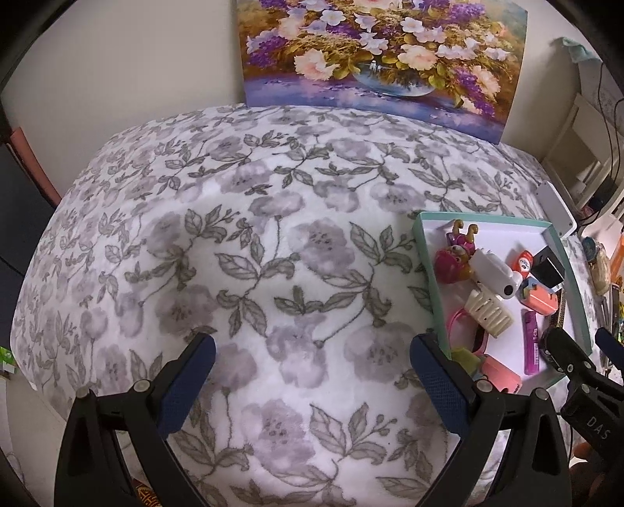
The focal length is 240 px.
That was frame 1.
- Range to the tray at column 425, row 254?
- About 23.0 cm.
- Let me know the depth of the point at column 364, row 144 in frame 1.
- About 32.9 cm.
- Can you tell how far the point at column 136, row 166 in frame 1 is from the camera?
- About 36.3 cm.
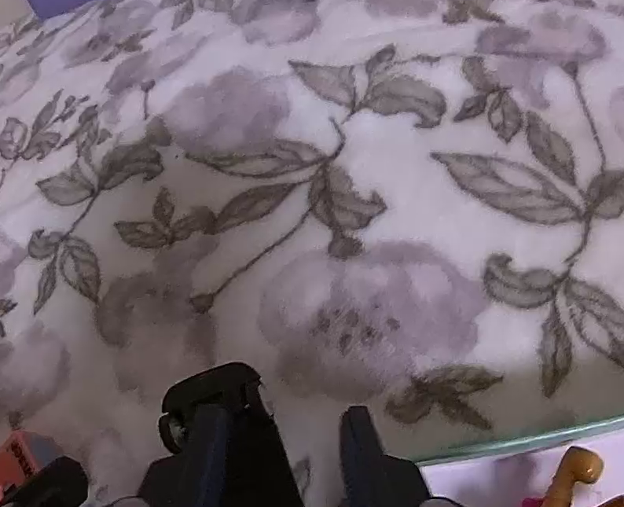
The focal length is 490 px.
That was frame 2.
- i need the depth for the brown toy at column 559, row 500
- About 10.4 cm.
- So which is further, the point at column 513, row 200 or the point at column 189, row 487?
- The point at column 513, row 200.
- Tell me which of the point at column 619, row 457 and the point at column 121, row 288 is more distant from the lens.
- The point at column 121, row 288.
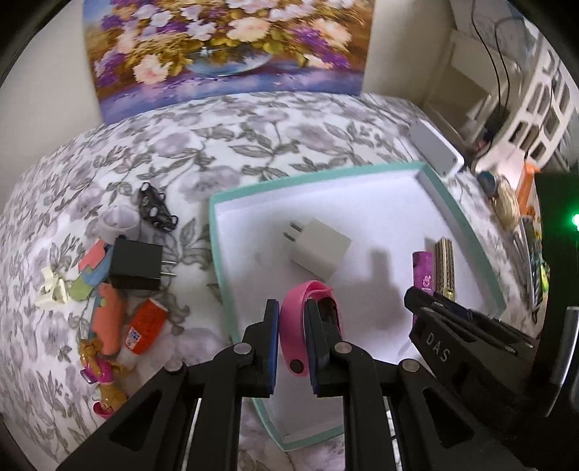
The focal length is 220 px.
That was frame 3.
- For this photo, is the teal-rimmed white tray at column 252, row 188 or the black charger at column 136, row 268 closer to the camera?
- The black charger.
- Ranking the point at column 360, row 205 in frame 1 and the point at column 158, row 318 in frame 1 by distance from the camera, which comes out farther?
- The point at column 360, row 205 in frame 1.
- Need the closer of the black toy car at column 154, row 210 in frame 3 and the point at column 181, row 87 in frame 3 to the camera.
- The black toy car at column 154, row 210 in frame 3.
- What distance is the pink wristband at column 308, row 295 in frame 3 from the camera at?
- About 12.0 cm.
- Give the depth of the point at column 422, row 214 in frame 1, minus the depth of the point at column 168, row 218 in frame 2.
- 4.1 cm.
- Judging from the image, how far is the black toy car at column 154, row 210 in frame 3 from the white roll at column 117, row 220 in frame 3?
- About 6.3 cm.
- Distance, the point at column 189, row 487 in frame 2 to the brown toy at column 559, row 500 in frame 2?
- About 9.5 cm.
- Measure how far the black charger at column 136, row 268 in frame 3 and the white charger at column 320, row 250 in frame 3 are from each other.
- About 16.3 cm.
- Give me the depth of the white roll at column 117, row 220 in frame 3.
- About 19.7 cm.
